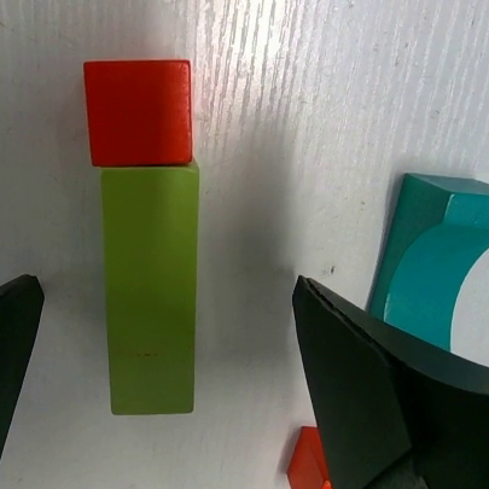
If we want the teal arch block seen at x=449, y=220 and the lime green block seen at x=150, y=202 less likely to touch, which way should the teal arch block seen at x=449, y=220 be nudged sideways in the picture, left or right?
Right
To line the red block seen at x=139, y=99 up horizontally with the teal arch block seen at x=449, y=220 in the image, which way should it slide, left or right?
Right
